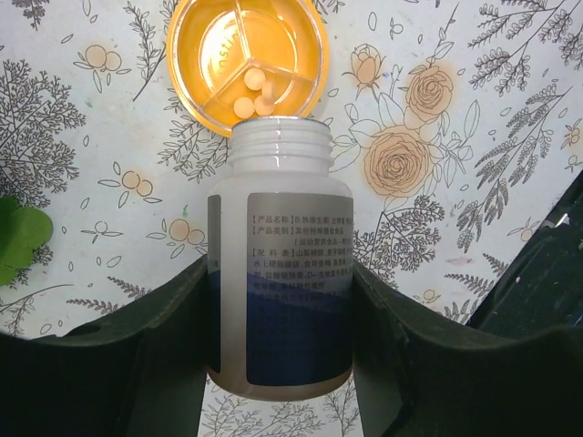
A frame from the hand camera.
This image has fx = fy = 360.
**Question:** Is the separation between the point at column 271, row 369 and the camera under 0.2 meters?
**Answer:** Yes

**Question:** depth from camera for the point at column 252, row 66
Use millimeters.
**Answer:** Approximately 175 millimeters.

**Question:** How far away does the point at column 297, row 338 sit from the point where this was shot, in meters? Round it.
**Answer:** Estimated at 0.10 meters.

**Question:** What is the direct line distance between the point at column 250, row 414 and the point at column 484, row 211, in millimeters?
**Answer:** About 202 millimeters.

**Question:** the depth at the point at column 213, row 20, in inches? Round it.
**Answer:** 6 inches.

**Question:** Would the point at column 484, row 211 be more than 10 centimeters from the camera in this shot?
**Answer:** Yes

